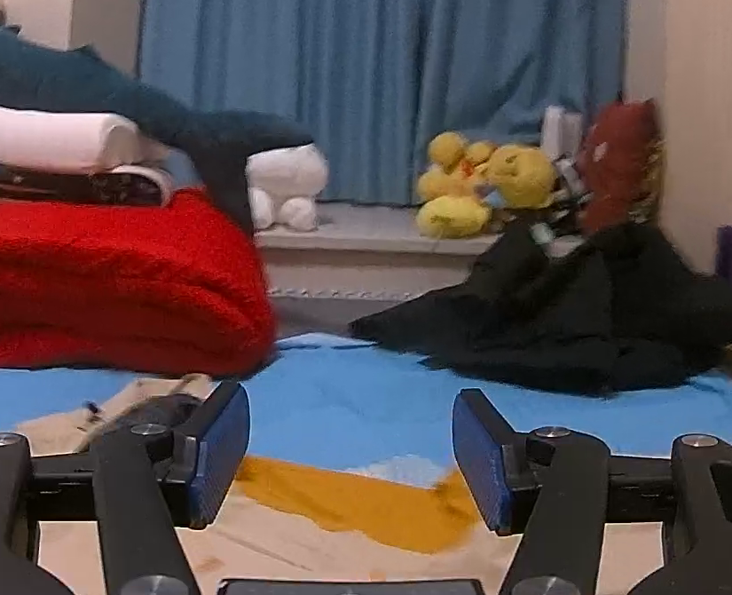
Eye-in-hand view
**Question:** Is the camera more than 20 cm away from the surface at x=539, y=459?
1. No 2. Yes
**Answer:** 1

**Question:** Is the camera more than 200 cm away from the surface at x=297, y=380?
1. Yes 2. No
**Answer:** 2

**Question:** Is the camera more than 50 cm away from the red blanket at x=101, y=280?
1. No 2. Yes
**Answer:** 2

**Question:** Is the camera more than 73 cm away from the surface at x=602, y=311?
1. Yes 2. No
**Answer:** 1

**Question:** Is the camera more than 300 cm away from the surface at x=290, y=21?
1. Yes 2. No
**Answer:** 2

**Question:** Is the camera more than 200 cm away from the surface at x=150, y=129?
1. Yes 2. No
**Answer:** 2

